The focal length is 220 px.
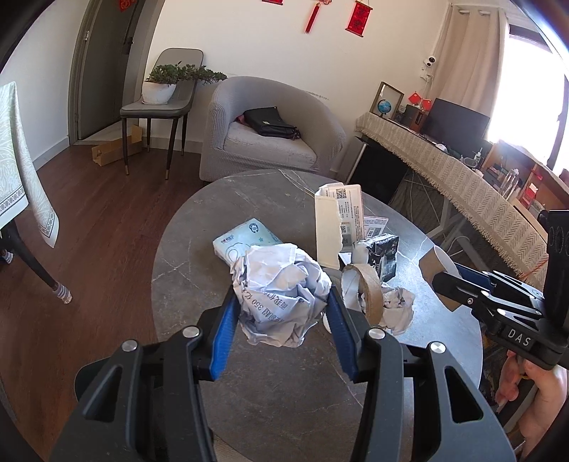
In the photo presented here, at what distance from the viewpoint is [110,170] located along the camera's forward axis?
42.37 inches

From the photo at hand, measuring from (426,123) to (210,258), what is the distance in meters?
1.909

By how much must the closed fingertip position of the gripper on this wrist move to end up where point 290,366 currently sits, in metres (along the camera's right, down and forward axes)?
(0.006, 0.063, 0.012)

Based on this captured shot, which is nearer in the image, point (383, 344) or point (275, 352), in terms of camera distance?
point (383, 344)

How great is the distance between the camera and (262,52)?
110.0cm

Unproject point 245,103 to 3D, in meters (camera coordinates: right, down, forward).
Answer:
(-0.231, -0.834, 1.187)

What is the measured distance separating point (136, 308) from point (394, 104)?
2.078 meters

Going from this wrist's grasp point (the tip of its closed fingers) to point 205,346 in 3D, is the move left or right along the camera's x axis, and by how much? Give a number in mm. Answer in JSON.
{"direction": "left", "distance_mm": 29}

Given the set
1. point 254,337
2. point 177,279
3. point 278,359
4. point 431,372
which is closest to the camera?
point 431,372

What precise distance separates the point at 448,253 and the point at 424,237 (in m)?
0.873

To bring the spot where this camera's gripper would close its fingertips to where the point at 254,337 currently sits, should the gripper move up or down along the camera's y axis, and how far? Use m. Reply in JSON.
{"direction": "down", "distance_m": 0.019}

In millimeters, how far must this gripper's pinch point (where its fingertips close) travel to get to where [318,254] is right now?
100

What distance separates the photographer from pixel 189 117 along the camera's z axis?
1.319 metres

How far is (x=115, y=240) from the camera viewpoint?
73.7 centimetres

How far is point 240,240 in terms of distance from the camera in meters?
0.201

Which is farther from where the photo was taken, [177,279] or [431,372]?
[177,279]

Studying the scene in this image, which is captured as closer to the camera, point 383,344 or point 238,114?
point 383,344

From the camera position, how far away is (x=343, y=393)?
0.133 m

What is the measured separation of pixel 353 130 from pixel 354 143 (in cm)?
15.4

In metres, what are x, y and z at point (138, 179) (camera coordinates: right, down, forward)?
(-0.871, -0.342, 1.088)

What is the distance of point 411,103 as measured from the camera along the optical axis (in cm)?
134.7

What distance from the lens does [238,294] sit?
102 mm

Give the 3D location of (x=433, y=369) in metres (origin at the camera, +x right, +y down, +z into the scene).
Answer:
(0.052, 0.046, 0.051)

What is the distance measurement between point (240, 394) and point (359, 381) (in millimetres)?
95

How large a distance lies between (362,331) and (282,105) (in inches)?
59.11

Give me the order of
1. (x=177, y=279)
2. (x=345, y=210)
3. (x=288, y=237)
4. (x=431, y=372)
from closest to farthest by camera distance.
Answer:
(x=431, y=372) < (x=177, y=279) < (x=345, y=210) < (x=288, y=237)

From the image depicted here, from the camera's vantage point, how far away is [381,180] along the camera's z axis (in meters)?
1.545
